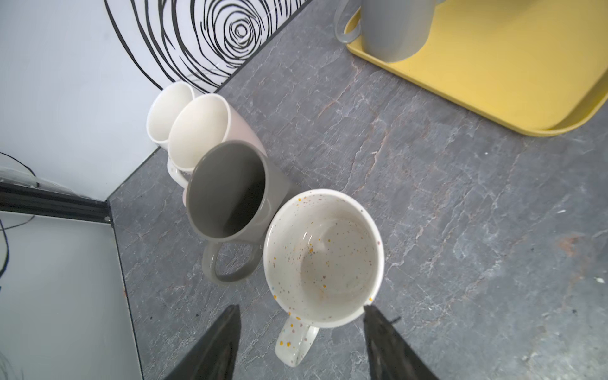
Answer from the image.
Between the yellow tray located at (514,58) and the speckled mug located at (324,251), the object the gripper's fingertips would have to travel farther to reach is the yellow tray.
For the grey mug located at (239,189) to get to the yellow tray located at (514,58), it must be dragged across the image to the right.
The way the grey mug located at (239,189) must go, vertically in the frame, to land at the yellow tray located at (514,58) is up.
